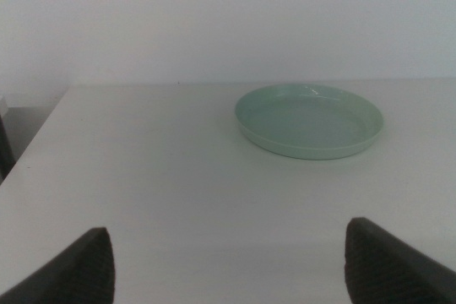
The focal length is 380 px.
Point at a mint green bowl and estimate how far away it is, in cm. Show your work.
Location: (309, 122)
Edge pixels: (239, 122), (382, 122)
Span in the image = 382 - 239 = 143 px
Physical span ≈ 17.9 cm
Depth = focal length · physical span / span in the image = 380 · 17.9 / 143 = 47.6 cm
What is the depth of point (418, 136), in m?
0.477
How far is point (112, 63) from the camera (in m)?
0.607
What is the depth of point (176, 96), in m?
0.589
